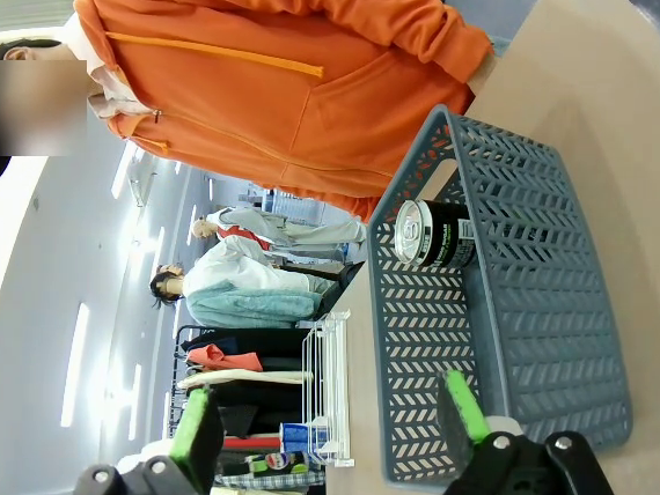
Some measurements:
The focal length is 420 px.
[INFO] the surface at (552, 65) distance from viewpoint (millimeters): 400
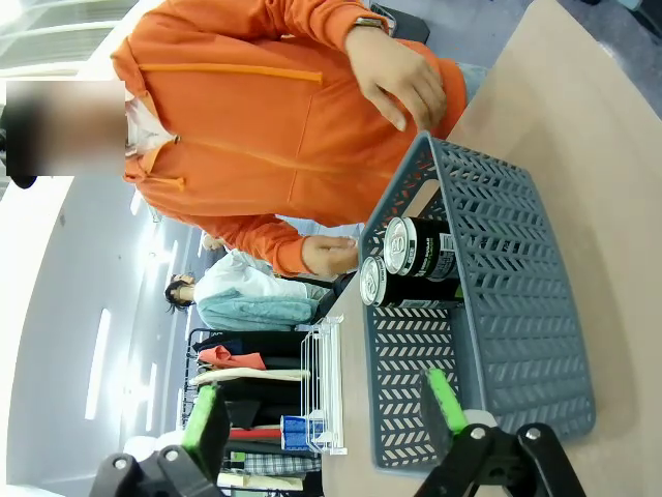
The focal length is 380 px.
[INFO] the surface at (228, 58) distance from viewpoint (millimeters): 496
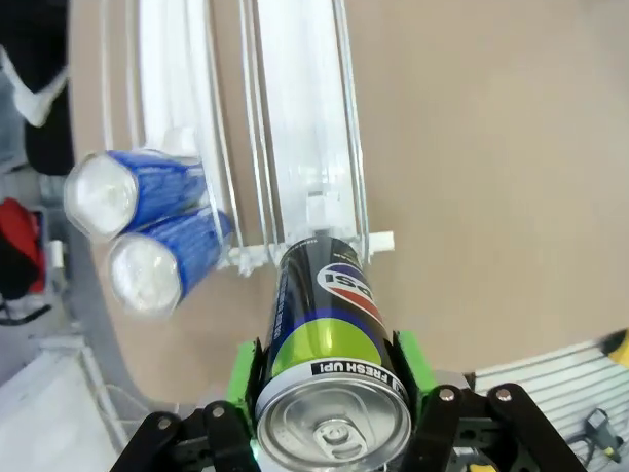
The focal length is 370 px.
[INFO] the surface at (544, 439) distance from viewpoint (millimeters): 73
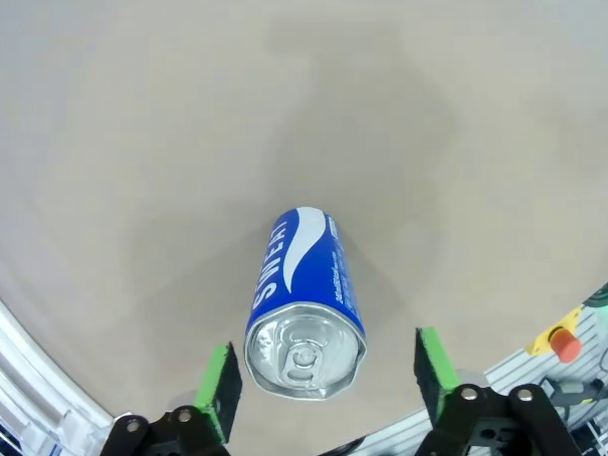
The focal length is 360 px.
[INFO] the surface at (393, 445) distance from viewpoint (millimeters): 542
